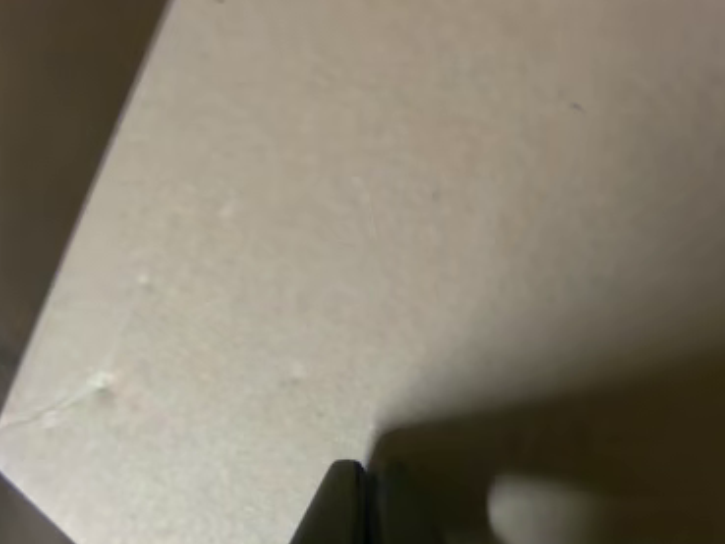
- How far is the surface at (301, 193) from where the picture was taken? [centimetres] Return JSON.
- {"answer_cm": 10.2}
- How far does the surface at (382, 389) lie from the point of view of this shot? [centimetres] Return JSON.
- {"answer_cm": 9.4}
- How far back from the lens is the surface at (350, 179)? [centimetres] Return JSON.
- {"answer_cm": 9.8}
